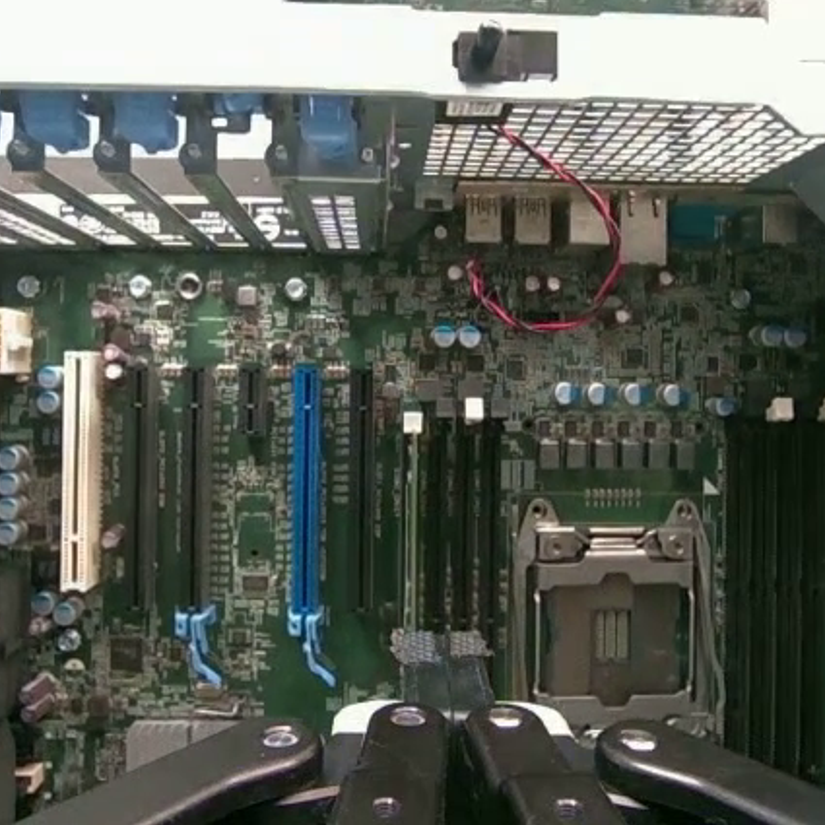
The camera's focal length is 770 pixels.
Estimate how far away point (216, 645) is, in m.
0.29
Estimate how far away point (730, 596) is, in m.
0.29
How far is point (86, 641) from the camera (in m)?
0.28
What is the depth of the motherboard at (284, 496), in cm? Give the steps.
Real size ≈ 27.3 cm
Opposite edges: (1, 524), (724, 454)
Apparent size = sqrt((724 - 1)^2 + (524 - 454)^2) = 726 px
Distance from the camera = focal length * real size / apparent size = 770 * 27.3 / 726 = 29.0 cm
